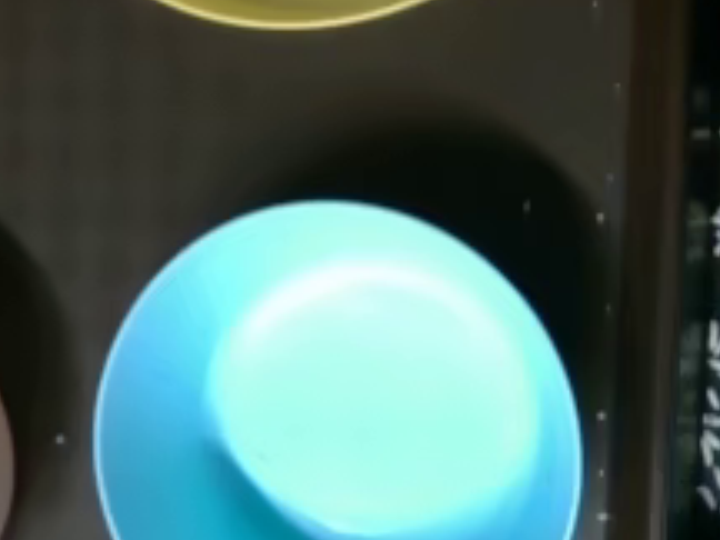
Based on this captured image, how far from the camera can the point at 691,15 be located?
0.279 meters

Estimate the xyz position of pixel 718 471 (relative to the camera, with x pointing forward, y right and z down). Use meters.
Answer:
(0.280, 0.090, 0.052)

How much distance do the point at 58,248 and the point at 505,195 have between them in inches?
5.29

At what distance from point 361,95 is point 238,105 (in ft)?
0.119

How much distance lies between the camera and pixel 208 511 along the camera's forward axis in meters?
0.293

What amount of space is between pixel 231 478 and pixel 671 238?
13.4 cm

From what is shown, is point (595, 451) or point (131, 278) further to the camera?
point (131, 278)

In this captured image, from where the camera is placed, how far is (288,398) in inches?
11.81

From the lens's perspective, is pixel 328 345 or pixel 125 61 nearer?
pixel 328 345

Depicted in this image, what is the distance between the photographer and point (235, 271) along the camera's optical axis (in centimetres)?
28.5

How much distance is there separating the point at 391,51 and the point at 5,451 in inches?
6.43

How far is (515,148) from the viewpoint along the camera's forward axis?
11.45 inches

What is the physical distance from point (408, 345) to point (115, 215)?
0.319 feet

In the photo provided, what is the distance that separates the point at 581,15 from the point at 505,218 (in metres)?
0.055

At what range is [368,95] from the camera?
301 millimetres

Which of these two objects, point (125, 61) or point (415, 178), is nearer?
point (415, 178)

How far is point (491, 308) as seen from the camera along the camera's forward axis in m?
0.280

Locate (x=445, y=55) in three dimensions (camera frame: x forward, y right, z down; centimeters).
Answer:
(29.6, 2.2, -5.7)

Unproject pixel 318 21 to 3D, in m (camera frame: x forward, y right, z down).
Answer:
(0.288, -0.012, -0.065)

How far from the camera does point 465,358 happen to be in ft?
0.943

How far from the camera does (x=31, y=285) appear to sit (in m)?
0.327
